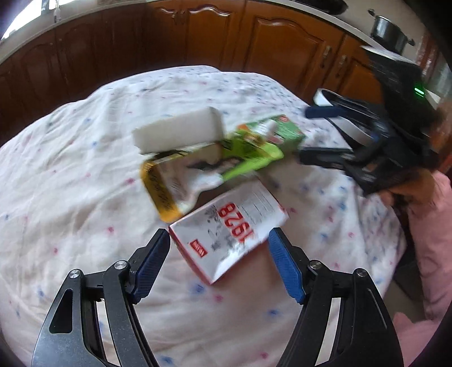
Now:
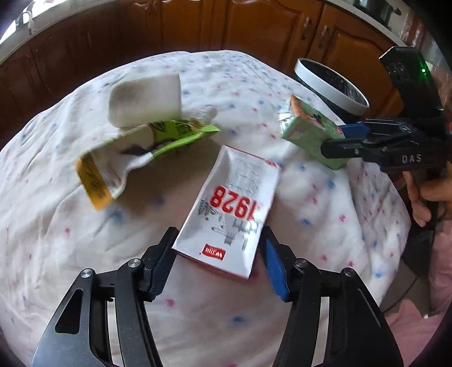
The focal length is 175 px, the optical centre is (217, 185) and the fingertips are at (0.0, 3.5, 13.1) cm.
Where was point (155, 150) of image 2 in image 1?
[223, 170]
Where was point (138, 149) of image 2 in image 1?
[204, 164]
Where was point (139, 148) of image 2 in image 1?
[205, 163]
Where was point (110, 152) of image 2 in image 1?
[177, 167]
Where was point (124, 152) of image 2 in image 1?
[190, 167]
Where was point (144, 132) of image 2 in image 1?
[211, 149]
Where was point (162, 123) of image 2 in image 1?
[229, 142]
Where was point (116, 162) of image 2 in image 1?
[183, 176]
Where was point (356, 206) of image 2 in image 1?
[362, 225]
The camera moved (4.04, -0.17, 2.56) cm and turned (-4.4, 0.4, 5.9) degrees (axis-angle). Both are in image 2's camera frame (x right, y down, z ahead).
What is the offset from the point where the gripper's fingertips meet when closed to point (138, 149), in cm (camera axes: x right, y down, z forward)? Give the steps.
Match in image 1: (204, 164)
Lens distortion: too large to triangulate
Estimated depth: about 12.2 cm
Right of the camera: about -6.0 cm
Down from the camera: about -2.7 cm
From the fingertips = (right, down, depth) - fingertips = (-6.0, -2.7, 12.2) - (0.0, 3.5, 13.1) = (-6.0, -6.2, -0.9) cm
Between the fingers? no
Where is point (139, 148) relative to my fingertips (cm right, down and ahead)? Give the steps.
Match in image 1: (205, 163)
Lens distortion: too large to triangulate
Estimated depth: about 12.3 cm
Right of the camera: about -6.0 cm
Down from the camera: about -2.9 cm
From the fingertips = (right, down, depth) - fingertips = (-6.0, -2.9, 12.3) - (0.0, 3.5, 13.1) = (-6.0, -6.4, -0.8) cm
Between the fingers? no
